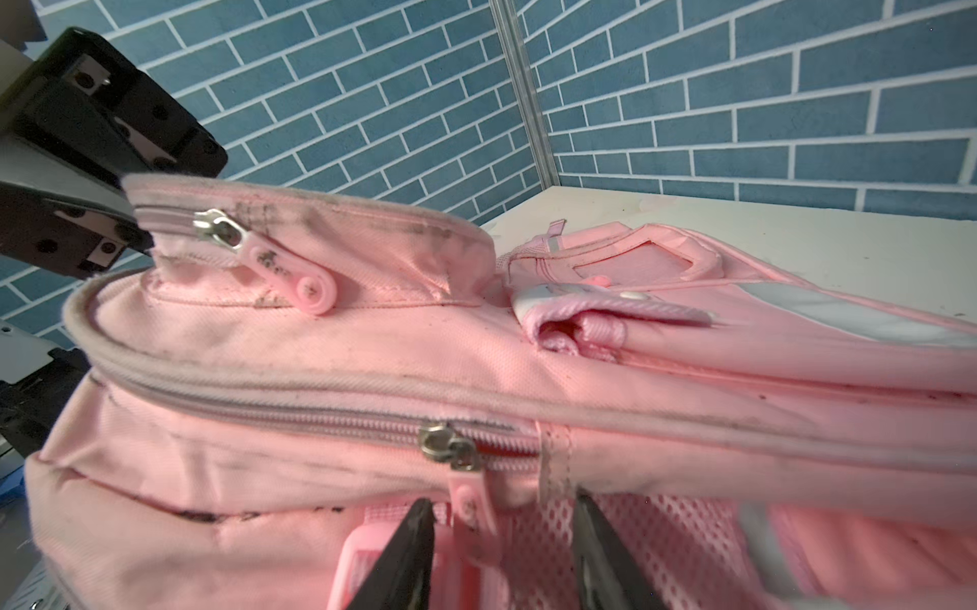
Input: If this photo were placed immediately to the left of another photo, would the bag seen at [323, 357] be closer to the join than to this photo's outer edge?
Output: no
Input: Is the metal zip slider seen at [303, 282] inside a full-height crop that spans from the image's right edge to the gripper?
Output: no
